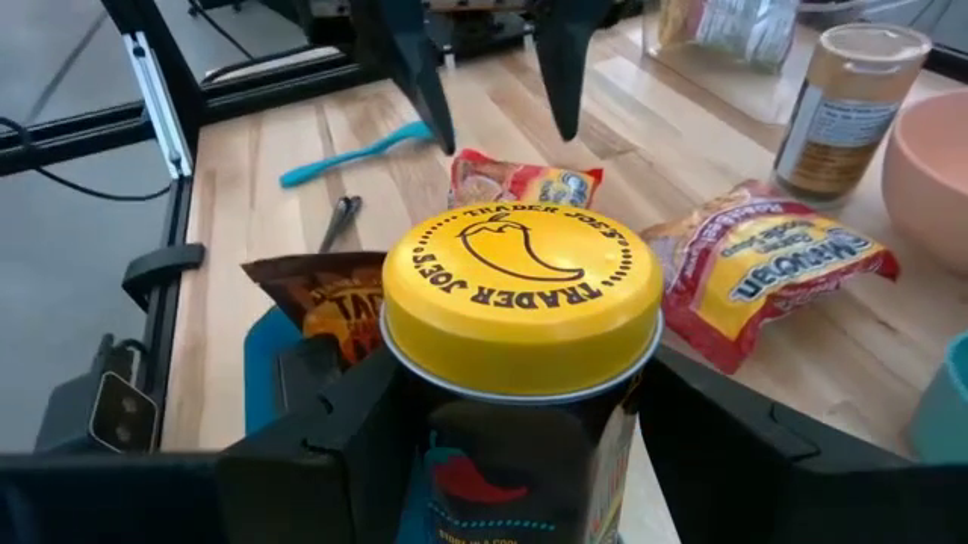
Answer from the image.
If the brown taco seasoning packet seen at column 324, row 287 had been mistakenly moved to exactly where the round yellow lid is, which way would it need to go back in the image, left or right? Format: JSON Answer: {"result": "left"}
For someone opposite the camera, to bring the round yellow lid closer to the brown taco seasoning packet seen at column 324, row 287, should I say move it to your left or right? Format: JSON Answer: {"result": "right"}
